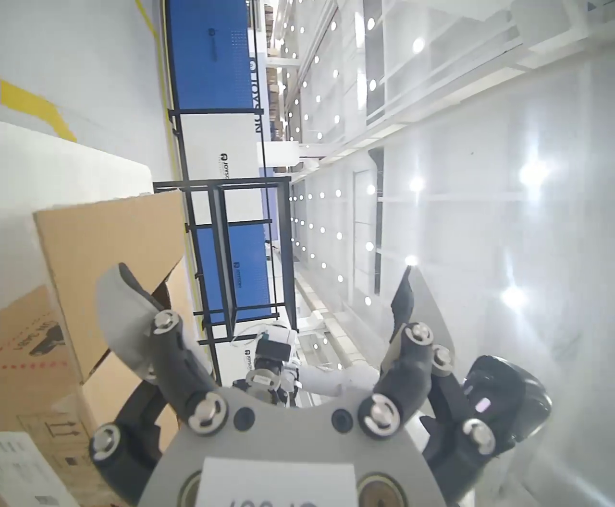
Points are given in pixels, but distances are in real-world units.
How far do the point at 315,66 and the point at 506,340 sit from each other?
21.583ft

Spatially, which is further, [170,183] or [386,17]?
[386,17]

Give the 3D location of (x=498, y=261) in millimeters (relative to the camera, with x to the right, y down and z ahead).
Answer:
(3006, 55, 3243)

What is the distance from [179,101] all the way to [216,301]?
263.2 cm

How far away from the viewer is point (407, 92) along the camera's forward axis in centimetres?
399.5

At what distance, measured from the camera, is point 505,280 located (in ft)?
10.37

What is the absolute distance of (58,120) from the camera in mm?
1056

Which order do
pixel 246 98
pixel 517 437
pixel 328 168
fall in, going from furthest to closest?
pixel 328 168
pixel 246 98
pixel 517 437

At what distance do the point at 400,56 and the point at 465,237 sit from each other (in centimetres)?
335.3

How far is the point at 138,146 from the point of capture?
1.95 meters

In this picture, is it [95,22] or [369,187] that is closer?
[95,22]

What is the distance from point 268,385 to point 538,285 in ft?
12.85

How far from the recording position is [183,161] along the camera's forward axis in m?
2.86

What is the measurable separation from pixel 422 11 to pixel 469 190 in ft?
9.68

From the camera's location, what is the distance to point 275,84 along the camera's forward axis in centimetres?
542.3

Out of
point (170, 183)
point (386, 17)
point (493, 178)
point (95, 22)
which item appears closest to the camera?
point (170, 183)

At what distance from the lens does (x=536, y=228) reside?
107.42 inches

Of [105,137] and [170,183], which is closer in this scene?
[170,183]

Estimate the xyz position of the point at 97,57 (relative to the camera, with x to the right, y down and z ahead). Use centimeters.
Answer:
(-129.6, -132.3, 136.3)

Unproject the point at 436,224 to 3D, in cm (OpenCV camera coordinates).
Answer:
(267.4, -61.6, 427.0)

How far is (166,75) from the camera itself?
260.5cm

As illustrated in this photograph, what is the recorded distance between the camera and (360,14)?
13.344 feet

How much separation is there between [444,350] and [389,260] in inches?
220.36
